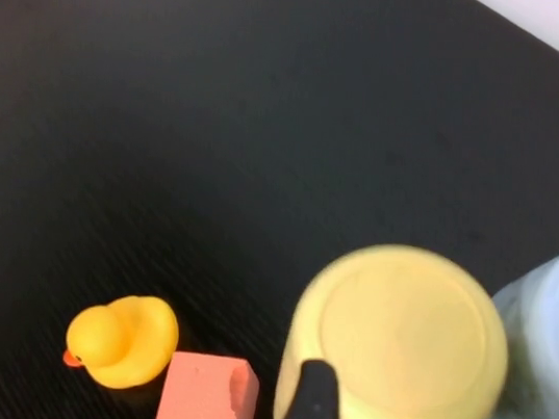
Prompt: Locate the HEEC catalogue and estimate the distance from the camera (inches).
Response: Not in view.

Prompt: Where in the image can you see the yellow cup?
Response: (403, 348)

